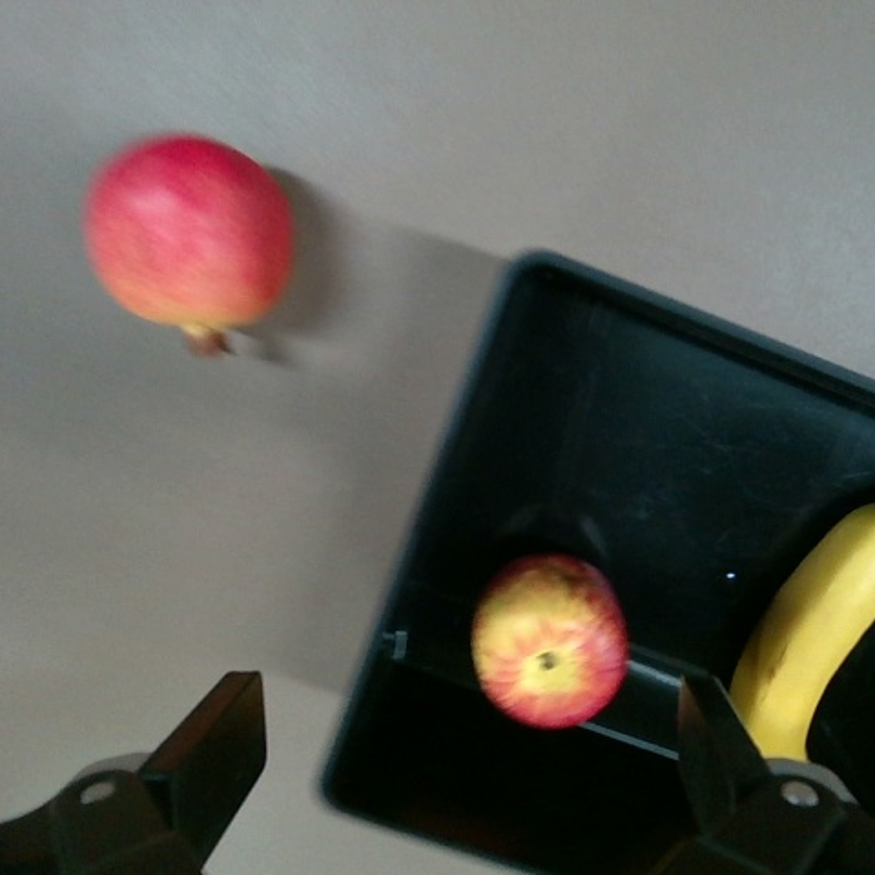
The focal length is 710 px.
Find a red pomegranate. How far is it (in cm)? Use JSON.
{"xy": [188, 232], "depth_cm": 25.8}
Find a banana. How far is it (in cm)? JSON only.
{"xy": [821, 620], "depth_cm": 32.2}
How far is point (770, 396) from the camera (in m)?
0.331
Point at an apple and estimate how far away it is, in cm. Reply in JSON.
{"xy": [549, 640], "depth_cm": 30.2}
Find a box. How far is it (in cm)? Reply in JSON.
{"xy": [657, 420], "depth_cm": 33.7}
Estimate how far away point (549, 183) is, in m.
0.311
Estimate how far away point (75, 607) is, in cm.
38.5
